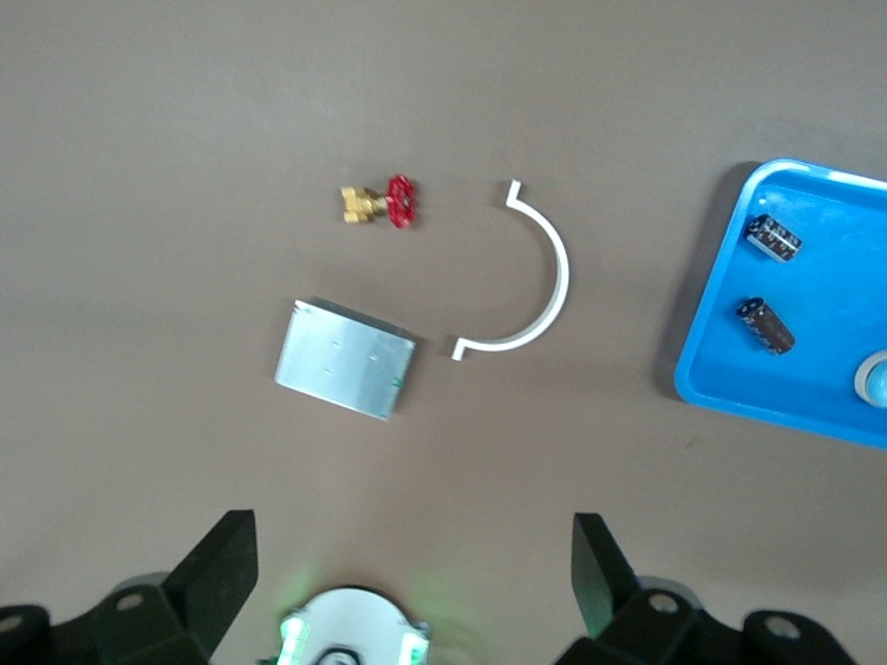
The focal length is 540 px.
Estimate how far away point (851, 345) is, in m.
0.589
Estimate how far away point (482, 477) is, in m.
0.652
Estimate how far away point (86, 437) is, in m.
0.658
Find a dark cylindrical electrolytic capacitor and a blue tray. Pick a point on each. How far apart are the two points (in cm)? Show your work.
Dark cylindrical electrolytic capacitor: pixel (756, 312), depth ≈ 55.5 cm
Blue tray: pixel (826, 294), depth ≈ 57.5 cm
Gap in the image plane ≈ 9.1 cm
Depth gap = 57.5 - 55.5 = 2.0 cm
Distance = √(gap in the image plane² + depth gap²) = √(9.1² + 2.0²) = 9.3 cm
